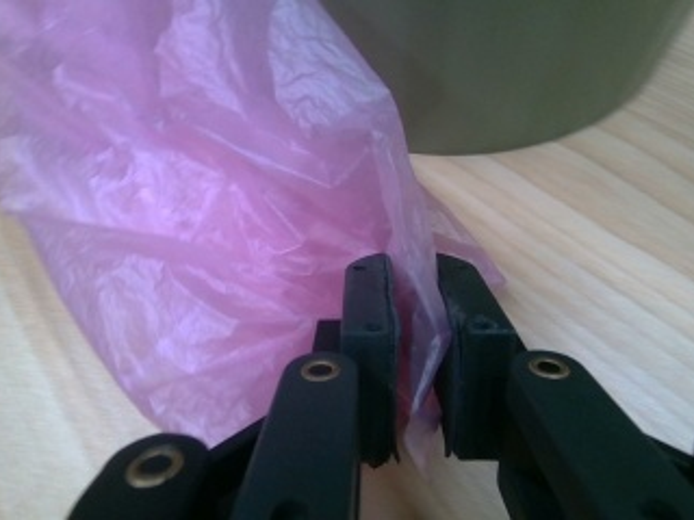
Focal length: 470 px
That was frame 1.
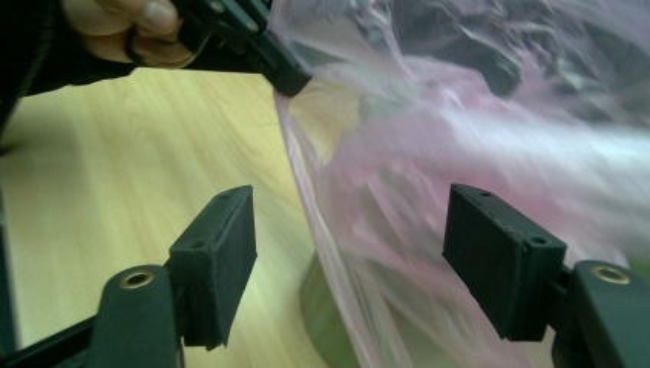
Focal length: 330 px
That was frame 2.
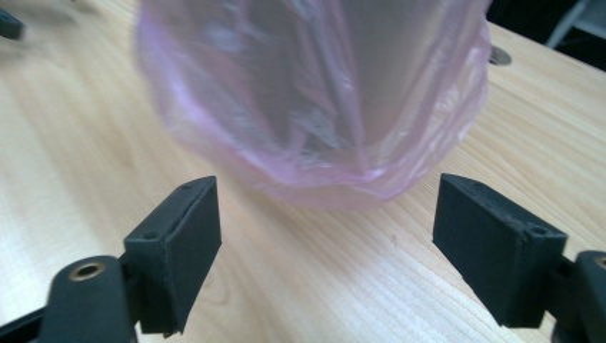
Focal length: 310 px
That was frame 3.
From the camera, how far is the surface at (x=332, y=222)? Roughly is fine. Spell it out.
eight inches

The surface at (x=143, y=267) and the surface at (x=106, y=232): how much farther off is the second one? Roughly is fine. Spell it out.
five inches

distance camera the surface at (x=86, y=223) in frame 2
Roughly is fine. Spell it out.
eleven inches

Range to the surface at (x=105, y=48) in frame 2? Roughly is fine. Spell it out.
nine inches

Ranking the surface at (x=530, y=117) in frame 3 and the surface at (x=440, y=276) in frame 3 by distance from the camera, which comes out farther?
the surface at (x=530, y=117) in frame 3

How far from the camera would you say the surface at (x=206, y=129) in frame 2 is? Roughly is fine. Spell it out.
seventeen inches

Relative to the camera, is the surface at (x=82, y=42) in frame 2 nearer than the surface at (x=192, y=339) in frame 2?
no

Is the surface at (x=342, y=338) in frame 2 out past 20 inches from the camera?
no

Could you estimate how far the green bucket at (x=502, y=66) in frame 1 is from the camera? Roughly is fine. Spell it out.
four inches

